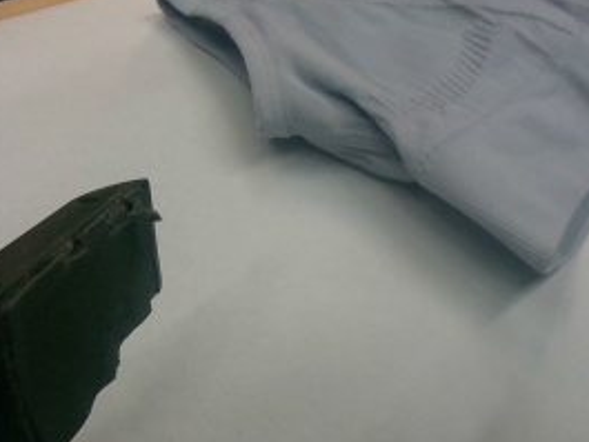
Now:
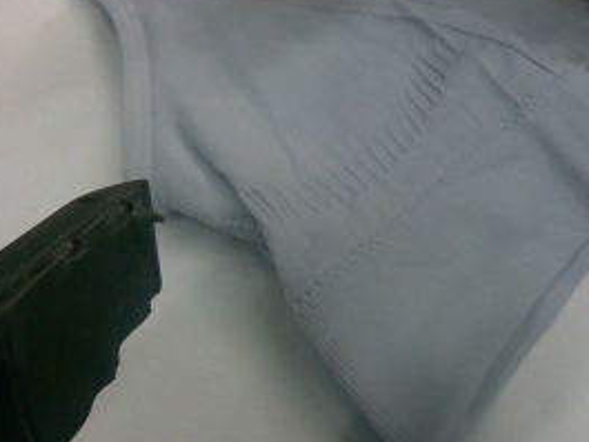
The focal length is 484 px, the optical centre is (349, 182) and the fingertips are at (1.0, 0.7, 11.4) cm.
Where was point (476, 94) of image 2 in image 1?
[515, 50]
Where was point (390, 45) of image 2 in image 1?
[441, 24]
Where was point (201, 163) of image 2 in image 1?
[319, 89]
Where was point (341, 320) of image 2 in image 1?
[457, 170]
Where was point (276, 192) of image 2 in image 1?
[386, 99]
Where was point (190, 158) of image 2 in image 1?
[308, 88]
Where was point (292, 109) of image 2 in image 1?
[377, 63]
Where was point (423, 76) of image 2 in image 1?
[471, 41]
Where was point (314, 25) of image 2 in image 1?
[380, 14]
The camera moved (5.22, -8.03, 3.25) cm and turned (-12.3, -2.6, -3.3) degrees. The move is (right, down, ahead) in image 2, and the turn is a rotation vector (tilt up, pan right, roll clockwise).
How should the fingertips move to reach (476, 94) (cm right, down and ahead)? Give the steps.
Same point in image 1: (515, 50)
Lens distortion: small
With the camera's turn undone = (515, 50) rotated by (12.3, 2.6, 3.3) degrees = (567, -62)
Shift in y = -62 - 94 = -156 px
Pixels from centre = -62 - 182 = -244 px
Depth = (focal length * move down - pixels from centre * move ahead) / shift = (484 * (-8.03) - (-244) * 3.25) / (-156) = (-3886.52 - (-793)) / (-156) = -3093.52 / (-156) = 19.8 cm
Right of the camera = (x - centre x) * depth / focal length = (476 - 349) * 19.8 / 484 = 5.2 cm
Down from the camera = (y - centre y) * depth / focal length = (94 - 182) * 19.8 / 484 = -3.6 cm
From the fingertips = (right, down, depth) - fingertips = (5.2, -3.6, 19.8) - (1.0, 0.7, 11.4) = (4.2, -4.3, 8.4) cm
Between the fingers? no
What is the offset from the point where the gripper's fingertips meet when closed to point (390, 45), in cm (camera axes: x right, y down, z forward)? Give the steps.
Same point in image 1: (441, 24)
Lens distortion: small
With the camera's turn undone = (441, 24) rotated by (12.3, 2.6, 3.3) degrees = (488, -97)
Shift in y = -97 - 45 = -142 px
Pixels from centre = -97 - 182 = -279 px
Depth = (focal length * move down - pixels from centre * move ahead) / shift = (484 * (-8.03) - (-279) * 3.25) / (-142) = (-3886.52 - (-906.75)) / (-142) = -2979.77 / (-142) = 21.0 cm
Right of the camera = (x - centre x) * depth / focal length = (390 - 349) * 21.0 / 484 = 1.8 cm
Down from the camera = (y - centre y) * depth / focal length = (45 - 182) * 21.0 / 484 = -5.9 cm
From the fingertips = (right, down, depth) - fingertips = (1.8, -5.9, 21.0) - (1.0, 0.7, 11.4) = (0.8, -6.6, 9.6) cm
Between the fingers? no
